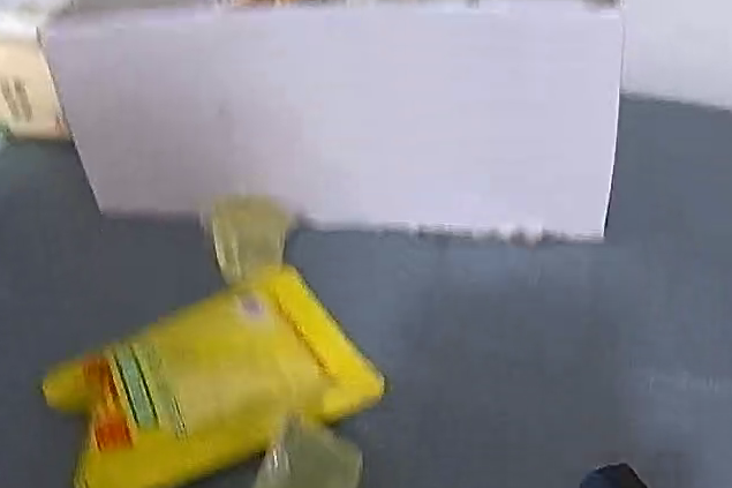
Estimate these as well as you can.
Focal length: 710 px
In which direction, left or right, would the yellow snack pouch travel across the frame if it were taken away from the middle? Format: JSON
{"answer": "left"}
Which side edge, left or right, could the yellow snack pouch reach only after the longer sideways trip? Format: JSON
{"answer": "right"}
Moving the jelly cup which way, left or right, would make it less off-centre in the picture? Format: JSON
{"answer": "right"}
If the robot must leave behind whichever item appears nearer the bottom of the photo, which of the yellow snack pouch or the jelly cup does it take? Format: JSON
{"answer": "the jelly cup"}
